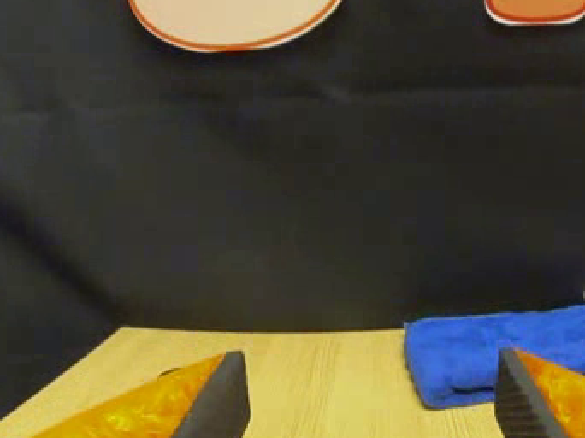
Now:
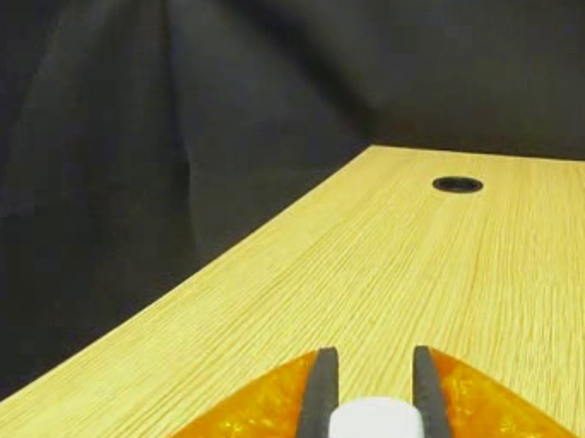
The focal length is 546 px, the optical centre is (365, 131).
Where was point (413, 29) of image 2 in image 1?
[129, 219]
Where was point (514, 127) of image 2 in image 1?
[247, 306]
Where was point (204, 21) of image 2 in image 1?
out of view
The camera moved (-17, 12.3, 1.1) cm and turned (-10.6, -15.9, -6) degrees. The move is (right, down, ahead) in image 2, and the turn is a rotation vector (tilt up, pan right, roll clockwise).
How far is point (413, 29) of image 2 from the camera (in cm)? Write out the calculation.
In image 1: (129, 219)
Lens distortion: too large to triangulate
Estimated depth ≈ 67.0 cm
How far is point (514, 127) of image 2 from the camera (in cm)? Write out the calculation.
In image 1: (247, 306)
Lens distortion: too large to triangulate
Estimated depth ≈ 68.3 cm
